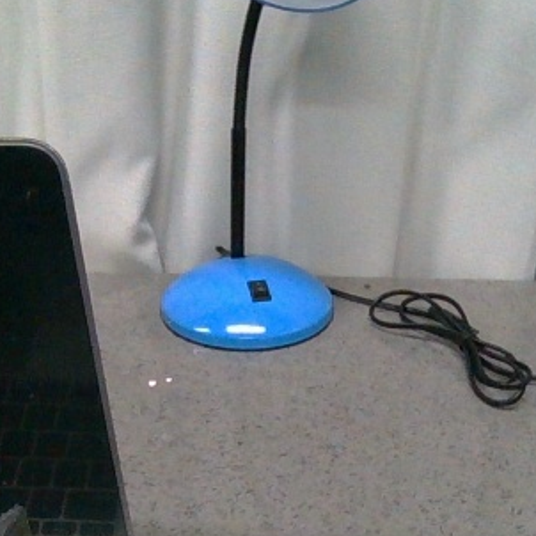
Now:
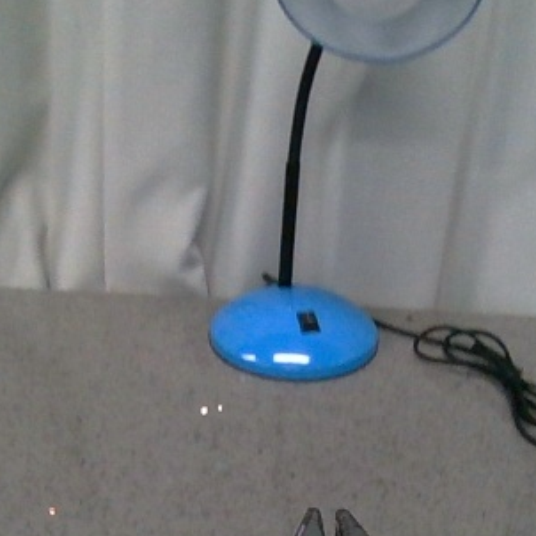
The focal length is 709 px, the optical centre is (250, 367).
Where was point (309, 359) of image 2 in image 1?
[263, 329]
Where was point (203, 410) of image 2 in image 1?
[151, 383]
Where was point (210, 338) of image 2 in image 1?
[161, 312]
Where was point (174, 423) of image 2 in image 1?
[121, 397]
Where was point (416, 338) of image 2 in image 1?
[372, 304]
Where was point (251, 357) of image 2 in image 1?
[203, 329]
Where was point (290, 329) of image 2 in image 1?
[242, 299]
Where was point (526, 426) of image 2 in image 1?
[481, 387]
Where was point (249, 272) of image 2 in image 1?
[203, 245]
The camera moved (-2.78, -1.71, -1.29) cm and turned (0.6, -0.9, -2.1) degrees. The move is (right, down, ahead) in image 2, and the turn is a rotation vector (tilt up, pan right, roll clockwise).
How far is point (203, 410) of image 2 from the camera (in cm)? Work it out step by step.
Match in image 1: (151, 383)
Lens distortion: small
Without the rotation = (151, 383) rotated by (-0.6, 0.9, 2.1) degrees = (162, 387)
Shift in x = 162 - 203 = -41 px
Pixels from centre = 162 - 250 = -88 px
Depth = (focal length * move right - pixels from centre * move ahead) / shift = (709 * (-2.78) - (-88) * (-1.29)) / (-41) = (-1971.02 - 113.52) / (-41) = -2084.54 / (-41) = 50.8 cm
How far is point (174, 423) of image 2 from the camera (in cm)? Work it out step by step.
Match in image 1: (121, 397)
Lens distortion: small
Without the rotation = (121, 397) rotated by (-0.6, 0.9, 2.1) degrees = (131, 400)
Shift in x = 131 - 174 = -43 px
Pixels from centre = 131 - 250 = -119 px
Depth = (focal length * move right - pixels from centre * move ahead) / shift = (709 * (-2.78) - (-119) * (-1.29)) / (-43) = (-1971.02 - 153.51) / (-43) = -2124.53 / (-43) = 49.4 cm
